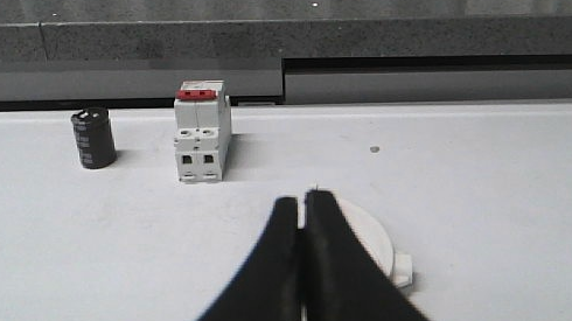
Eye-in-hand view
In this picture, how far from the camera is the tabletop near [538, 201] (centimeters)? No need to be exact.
44
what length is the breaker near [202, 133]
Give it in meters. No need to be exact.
0.08
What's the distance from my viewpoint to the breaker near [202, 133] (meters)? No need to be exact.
0.46
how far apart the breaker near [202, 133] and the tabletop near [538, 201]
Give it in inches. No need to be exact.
10
